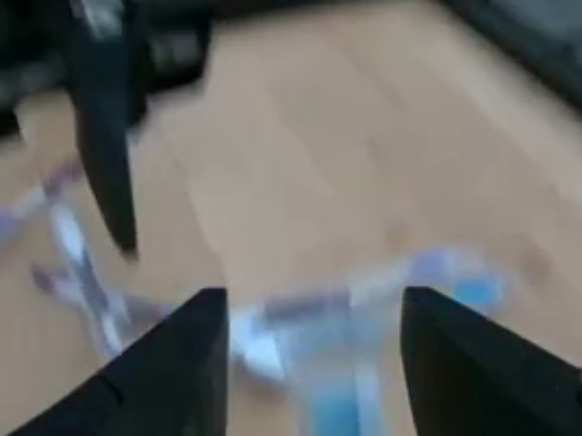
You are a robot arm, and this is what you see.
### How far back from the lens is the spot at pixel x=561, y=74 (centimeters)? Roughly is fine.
56 cm

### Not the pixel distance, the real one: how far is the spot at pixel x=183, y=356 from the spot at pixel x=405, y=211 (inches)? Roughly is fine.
16 in

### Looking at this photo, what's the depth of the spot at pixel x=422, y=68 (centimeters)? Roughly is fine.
61 cm

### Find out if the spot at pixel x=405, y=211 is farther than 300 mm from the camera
Yes

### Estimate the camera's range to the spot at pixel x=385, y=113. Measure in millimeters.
554 mm

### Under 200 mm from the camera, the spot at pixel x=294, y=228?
No

